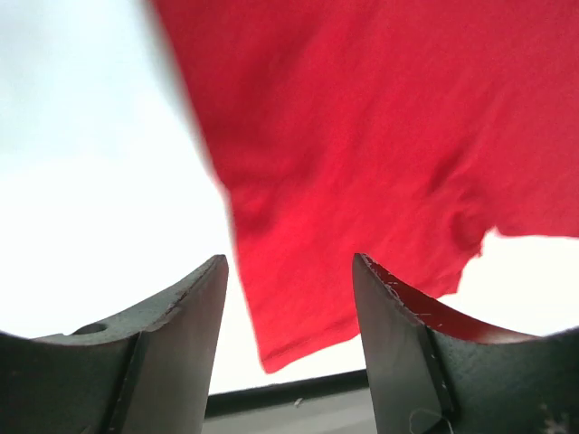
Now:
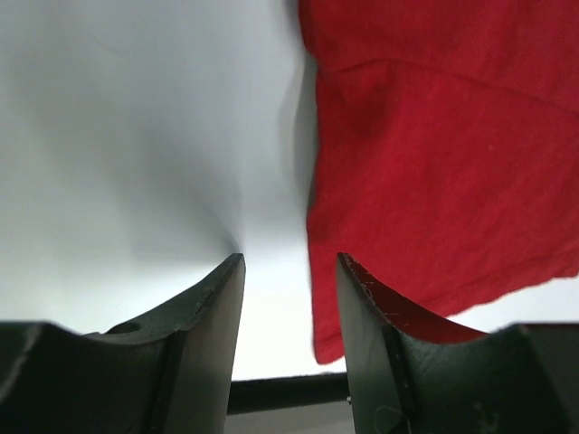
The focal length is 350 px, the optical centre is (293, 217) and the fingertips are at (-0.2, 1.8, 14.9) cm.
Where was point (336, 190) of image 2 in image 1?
[253, 259]
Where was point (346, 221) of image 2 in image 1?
[265, 277]
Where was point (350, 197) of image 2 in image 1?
[264, 263]
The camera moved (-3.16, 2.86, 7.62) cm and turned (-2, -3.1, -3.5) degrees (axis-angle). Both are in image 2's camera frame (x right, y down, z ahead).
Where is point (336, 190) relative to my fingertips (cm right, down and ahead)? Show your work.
Same point in image 1: (253, 259)
Lens distortion: small
With the camera's turn undone = (253, 259) rotated by (2, 3.1, 3.5) degrees = (270, 245)
Parallax in x = 270 - 336 = -66 px
Pixels from centre = 270 - 293 = -23 px
Depth = (focal length · move right - pixels from centre · move ahead) / parallax = (350 · (-3.16) - (-23) · 7.62) / (-66) = (-1106 - (-175.26)) / (-66) = -930.74 / (-66) = 14.1 cm
Right of the camera = (x - centre x) · depth / focal length = (336 - 293) · 14.1 / 350 = 1.7 cm
Down from the camera = (y - centre y) · depth / focal length = (190 - 217) · 14.1 / 350 = -1.1 cm
Offset = (right, down, depth) - fingertips = (1.7, -1.1, 14.1) - (-0.2, 1.8, 14.9) = (1.9, -2.9, -0.8) cm
Would closing now pinch that exact spot? no
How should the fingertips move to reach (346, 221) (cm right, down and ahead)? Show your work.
Same point in image 1: (265, 277)
Lens distortion: small
With the camera's turn undone = (265, 277) rotated by (2, 3.1, 3.5) degrees = (281, 263)
Parallax in x = 281 - 346 = -65 px
Pixels from centre = 281 - 293 = -12 px
Depth = (focal length · move right - pixels from centre · move ahead) / parallax = (350 · (-3.16) - (-12) · 7.62) / (-65) = (-1106 - (-91.44)) / (-65) = -1014.56 / (-65) = 15.6 cm
Right of the camera = (x - centre x) · depth / focal length = (346 - 293) · 15.6 / 350 = 2.4 cm
Down from the camera = (y - centre y) · depth / focal length = (221 - 217) · 15.6 / 350 = 0.2 cm
Offset = (right, down, depth) - fingertips = (2.4, 0.2, 15.6) - (-0.2, 1.8, 14.9) = (2.6, -1.6, 0.7) cm
Would closing now pinch that exact spot? no
